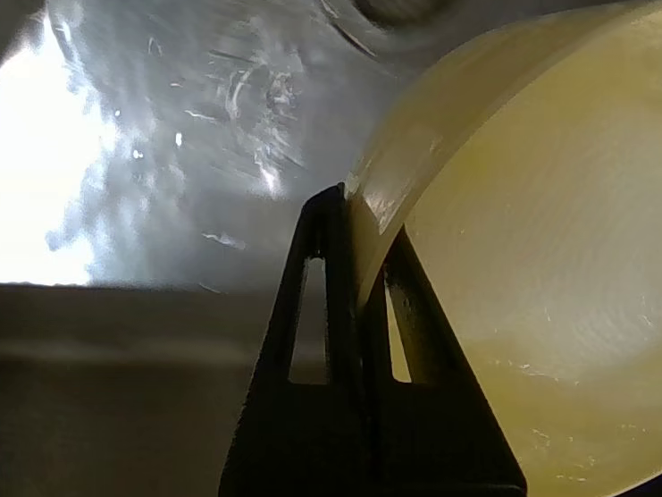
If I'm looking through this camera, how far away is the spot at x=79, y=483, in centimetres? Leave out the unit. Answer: 30
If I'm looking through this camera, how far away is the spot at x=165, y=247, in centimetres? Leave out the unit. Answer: 34
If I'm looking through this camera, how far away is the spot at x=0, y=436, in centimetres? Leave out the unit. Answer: 31
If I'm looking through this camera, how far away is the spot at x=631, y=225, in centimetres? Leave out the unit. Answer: 16
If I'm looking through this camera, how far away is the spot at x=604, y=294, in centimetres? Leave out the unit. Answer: 17
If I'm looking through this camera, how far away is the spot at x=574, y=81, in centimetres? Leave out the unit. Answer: 14
